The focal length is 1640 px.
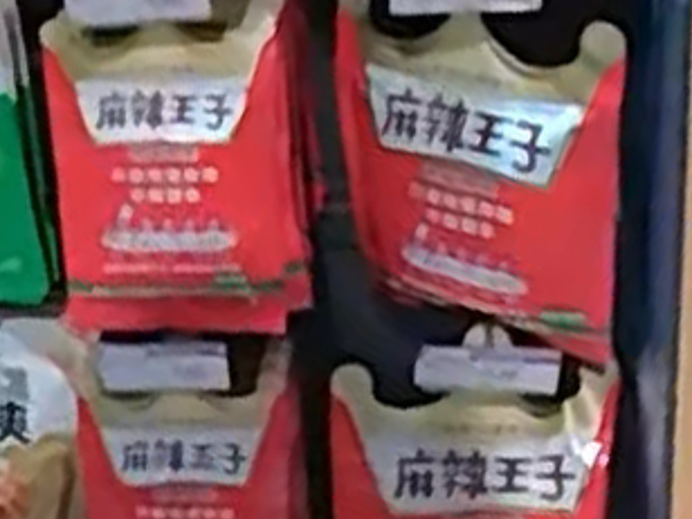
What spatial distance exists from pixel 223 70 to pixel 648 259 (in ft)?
1.187

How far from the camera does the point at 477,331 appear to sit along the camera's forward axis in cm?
134.0

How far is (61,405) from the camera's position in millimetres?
1340

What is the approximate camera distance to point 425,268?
1352 mm

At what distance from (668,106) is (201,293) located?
0.370m

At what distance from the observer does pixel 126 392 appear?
130.3 centimetres

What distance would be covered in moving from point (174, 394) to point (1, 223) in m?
0.193

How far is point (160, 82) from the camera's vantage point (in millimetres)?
1227

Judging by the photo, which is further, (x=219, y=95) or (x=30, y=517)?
(x=30, y=517)

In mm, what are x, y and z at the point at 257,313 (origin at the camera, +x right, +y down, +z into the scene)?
(-69, 42, 1274)

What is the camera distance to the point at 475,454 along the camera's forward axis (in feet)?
4.435

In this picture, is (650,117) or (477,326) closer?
(650,117)

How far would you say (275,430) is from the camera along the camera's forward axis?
4.365 ft

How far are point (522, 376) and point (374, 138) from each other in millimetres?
226

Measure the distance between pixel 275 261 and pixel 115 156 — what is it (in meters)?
0.147

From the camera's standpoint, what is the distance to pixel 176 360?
4.188 ft

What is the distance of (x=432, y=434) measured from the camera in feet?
4.370

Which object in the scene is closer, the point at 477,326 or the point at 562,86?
the point at 562,86

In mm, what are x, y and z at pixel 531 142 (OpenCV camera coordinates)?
(136, -86, 1228)

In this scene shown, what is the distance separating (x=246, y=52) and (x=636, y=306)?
0.373 m

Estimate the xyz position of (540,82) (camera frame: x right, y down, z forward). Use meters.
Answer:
(0.138, -0.126, 1.189)
